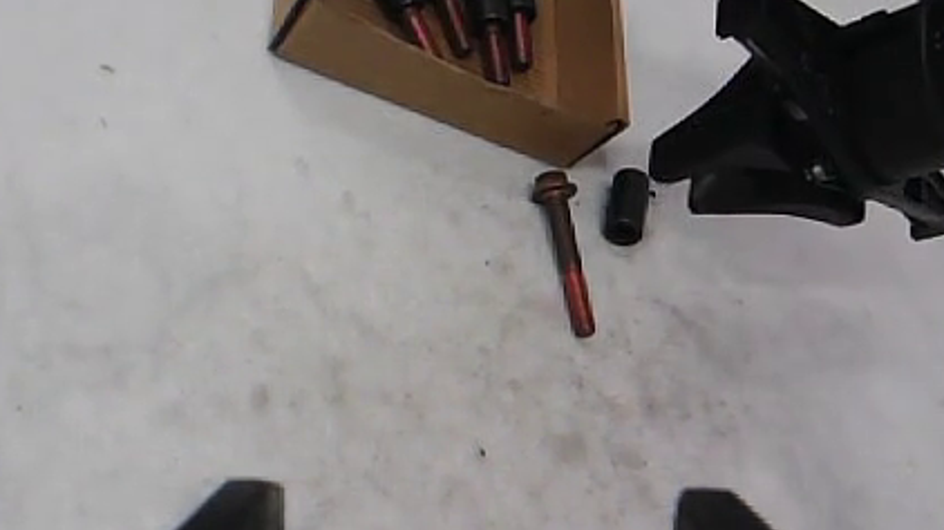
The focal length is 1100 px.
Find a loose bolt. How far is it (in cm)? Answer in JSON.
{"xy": [567, 249], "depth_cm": 46.8}
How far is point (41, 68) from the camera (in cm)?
38.3
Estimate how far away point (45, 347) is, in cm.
33.8
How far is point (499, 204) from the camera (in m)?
0.471
